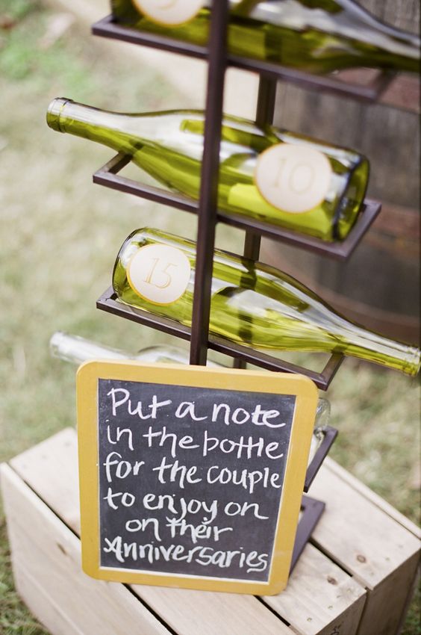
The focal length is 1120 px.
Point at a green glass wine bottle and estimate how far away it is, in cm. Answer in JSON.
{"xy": [244, 165], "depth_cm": 93.2}
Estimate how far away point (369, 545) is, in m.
1.162
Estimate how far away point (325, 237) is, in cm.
91.6
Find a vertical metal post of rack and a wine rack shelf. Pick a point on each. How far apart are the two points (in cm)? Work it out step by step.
Vertical metal post of rack: pixel (260, 119), depth ≈ 98.8 cm
Wine rack shelf: pixel (236, 219), depth ≈ 93.2 cm
Gap in the image plane ≈ 9.5 cm
Depth gap = 98.8 − 93.2 = 5.6 cm
Total distance = √(gap in the image plane² + depth gap²) = √(9.5² + 5.6²) = 11.0 cm
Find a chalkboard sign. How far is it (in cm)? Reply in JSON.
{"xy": [192, 474], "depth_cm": 104.7}
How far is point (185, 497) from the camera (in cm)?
106.2
